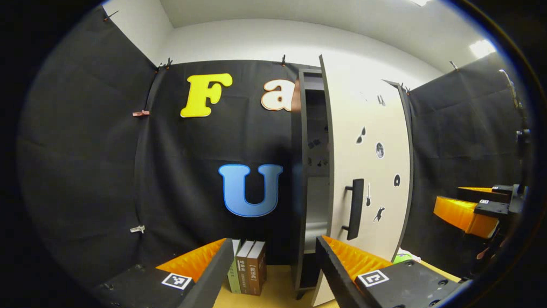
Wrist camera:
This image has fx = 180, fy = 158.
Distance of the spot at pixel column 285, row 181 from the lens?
around 0.880 metres
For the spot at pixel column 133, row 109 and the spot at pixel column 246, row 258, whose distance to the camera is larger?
the spot at pixel column 133, row 109
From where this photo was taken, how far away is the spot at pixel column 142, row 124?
around 0.738 metres
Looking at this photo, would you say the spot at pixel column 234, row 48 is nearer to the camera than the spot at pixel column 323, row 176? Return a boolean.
false
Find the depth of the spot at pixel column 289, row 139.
around 0.915 metres
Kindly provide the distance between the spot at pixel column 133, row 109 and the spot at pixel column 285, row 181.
around 0.934 metres
